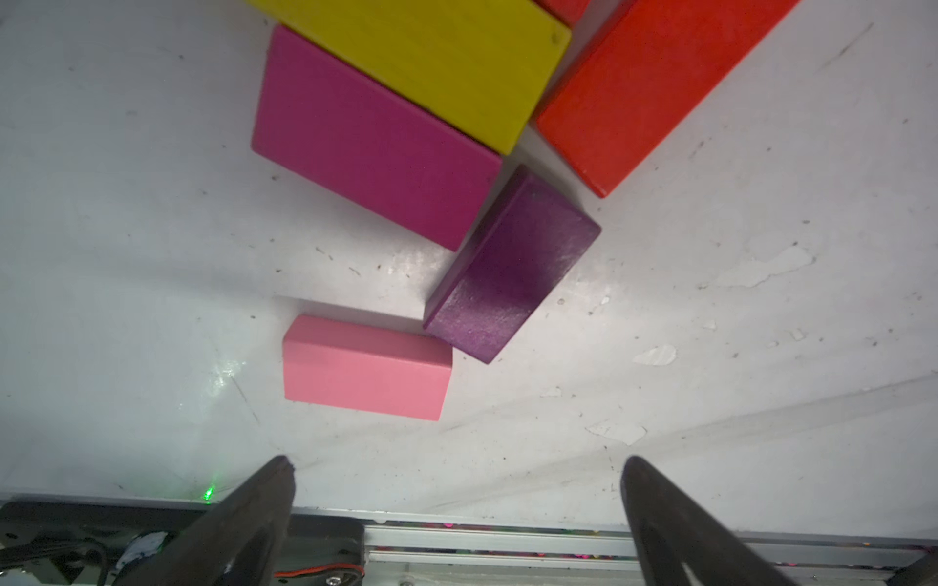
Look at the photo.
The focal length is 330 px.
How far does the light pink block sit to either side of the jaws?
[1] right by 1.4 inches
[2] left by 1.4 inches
2
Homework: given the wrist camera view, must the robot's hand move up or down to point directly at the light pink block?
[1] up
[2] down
1
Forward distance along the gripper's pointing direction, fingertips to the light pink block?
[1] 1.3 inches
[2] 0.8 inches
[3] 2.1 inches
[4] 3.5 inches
1
